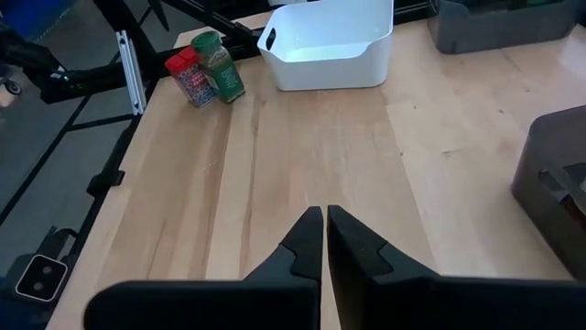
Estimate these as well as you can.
Prompt: How wide should I open the fingers to get around the green jar?
a: 25 mm
b: 46 mm
c: 13 mm
d: 86 mm
Response: b

Prompt: Longest side of the green jar — how long?
a: 110 mm
b: 44 mm
c: 70 mm
d: 174 mm
Response: a

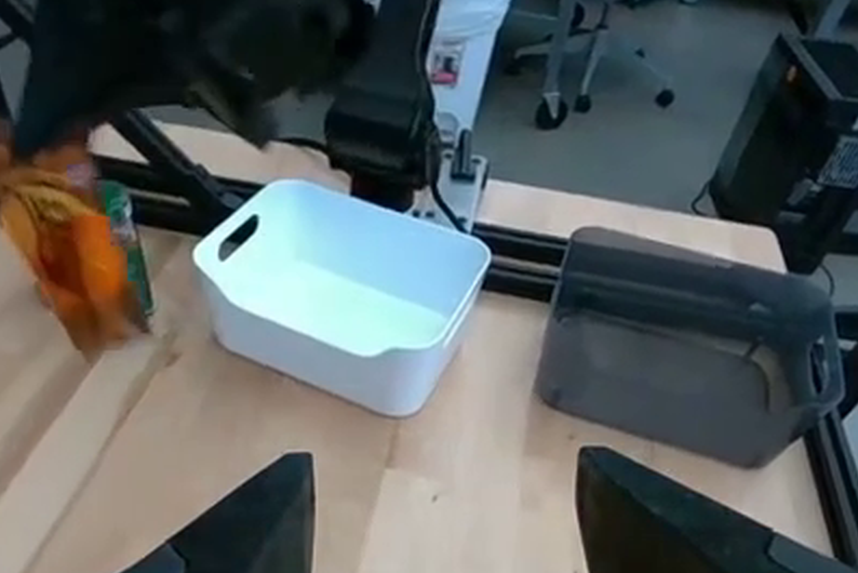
Prompt: How wide should I open the fingers to get around the dark grey bin?
a: 194 mm
b: 106 mm
Response: a

